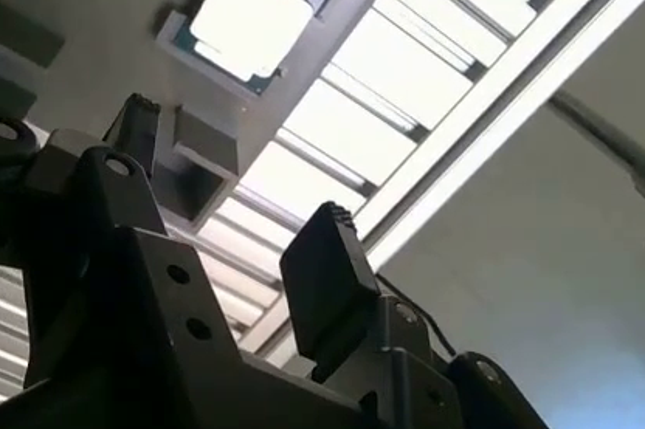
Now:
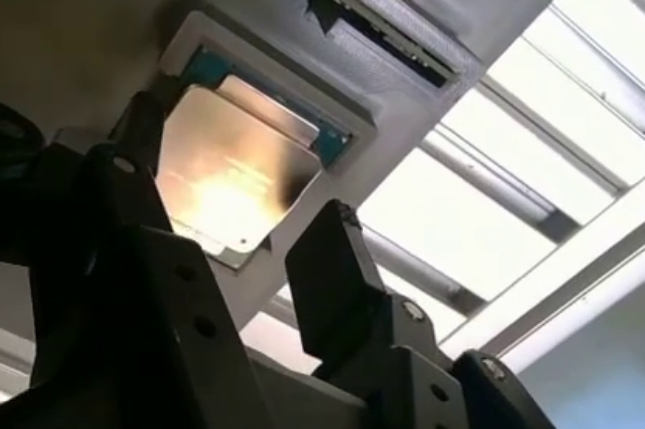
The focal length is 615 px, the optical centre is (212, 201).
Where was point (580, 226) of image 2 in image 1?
[487, 69]
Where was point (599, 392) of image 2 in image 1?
[583, 359]
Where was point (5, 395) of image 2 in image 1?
hidden
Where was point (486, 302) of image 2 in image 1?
[429, 133]
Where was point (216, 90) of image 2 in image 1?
out of view
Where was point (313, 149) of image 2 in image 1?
[307, 0]
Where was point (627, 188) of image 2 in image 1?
[513, 38]
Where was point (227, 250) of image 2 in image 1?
[252, 77]
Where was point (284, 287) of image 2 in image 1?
[290, 121]
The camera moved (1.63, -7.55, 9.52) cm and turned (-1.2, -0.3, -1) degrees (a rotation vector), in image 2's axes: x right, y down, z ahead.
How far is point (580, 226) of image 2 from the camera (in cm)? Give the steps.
Same point in image 1: (487, 69)
Lens distortion: small
With the camera's turn undone = (487, 69) rotated by (1.2, 0.3, 1) degrees = (495, 60)
Shift in y = 60 - 226 = -166 px
Pixels from centre = 60 - 201 = -141 px
Depth = (focal length · move down - pixels from centre · move ahead) / shift = (615 · (-7.55) - (-141) · 9.52) / (-166) = (-4643.25 - (-1342.32)) / (-166) = -3300.93 / (-166) = 19.9 cm
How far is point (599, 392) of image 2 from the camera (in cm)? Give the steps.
Same point in image 1: (583, 359)
Lens distortion: small
With the camera's turn undone = (583, 359) rotated by (1.2, 0.3, 1) degrees = (583, 352)
Shift in y = 352 - 392 = -40 px
Pixels from centre = 352 - 201 = 151 px
Depth = (focal length · move down - pixels from centre · move ahead) / shift = (615 · (-7.55) - 151 · 9.52) / (-40) = (-4643.25 - 1437.52) / (-40) = -6080.77 / (-40) = 152.0 cm
